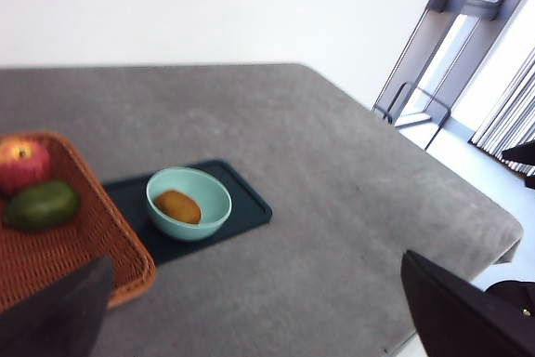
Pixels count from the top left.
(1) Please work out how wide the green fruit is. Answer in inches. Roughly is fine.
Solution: 2 in
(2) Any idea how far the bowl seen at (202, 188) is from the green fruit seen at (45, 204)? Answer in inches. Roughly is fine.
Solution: 9 in
